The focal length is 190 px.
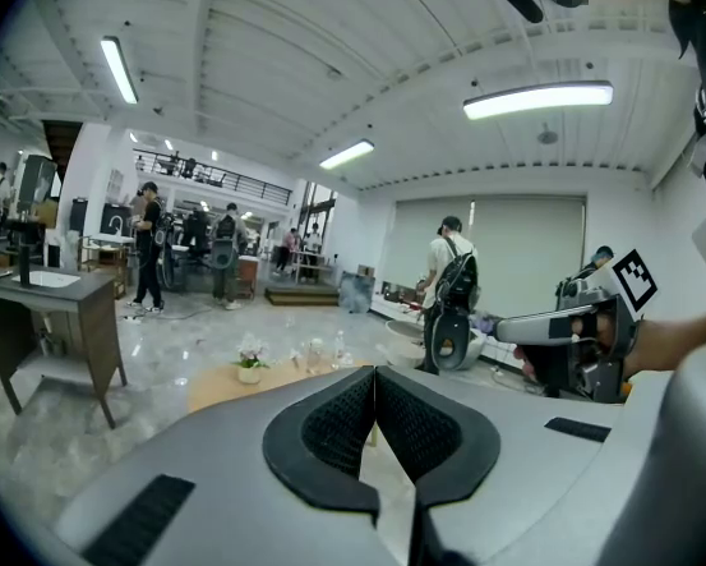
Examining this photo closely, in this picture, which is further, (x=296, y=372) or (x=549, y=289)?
(x=549, y=289)

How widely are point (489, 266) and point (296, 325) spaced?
2999 millimetres

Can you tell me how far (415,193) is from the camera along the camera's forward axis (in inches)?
132.14

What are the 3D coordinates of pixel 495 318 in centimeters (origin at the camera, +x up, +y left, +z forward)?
(-55.2, -206.9, 238.5)

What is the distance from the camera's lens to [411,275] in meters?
3.539

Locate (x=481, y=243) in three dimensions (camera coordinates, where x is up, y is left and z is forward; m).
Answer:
(0.609, -2.015, 2.615)

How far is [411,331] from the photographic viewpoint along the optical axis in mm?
2223

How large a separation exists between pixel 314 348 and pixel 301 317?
7.127 ft

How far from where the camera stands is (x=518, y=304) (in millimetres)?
2181

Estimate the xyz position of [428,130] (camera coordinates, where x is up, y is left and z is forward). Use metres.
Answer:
(1.859, -0.892, 1.859)

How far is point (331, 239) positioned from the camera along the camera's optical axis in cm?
521.4

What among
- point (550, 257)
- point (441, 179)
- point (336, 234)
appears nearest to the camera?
point (550, 257)

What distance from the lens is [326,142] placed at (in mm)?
2596

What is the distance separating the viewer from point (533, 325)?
0.140 m

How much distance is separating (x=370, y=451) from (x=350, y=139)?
3.443 m

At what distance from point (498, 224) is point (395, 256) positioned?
6.570 ft

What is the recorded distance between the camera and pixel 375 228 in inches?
160.59

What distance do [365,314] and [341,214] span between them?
2.795 meters

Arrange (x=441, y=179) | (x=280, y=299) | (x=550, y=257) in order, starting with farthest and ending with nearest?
(x=280, y=299) > (x=441, y=179) > (x=550, y=257)

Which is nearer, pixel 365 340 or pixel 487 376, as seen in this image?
pixel 487 376

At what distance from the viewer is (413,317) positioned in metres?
3.271

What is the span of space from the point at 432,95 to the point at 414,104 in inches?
9.33

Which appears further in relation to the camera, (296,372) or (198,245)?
(198,245)
